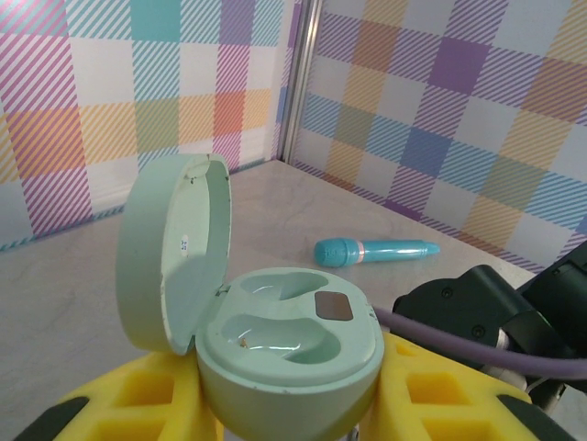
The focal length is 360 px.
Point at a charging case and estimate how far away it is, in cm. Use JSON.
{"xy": [286, 340], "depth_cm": 7.5}
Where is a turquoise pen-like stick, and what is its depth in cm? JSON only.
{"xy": [339, 252], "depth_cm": 53.3}
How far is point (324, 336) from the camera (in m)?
0.07
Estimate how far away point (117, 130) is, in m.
0.56
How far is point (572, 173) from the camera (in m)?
0.63
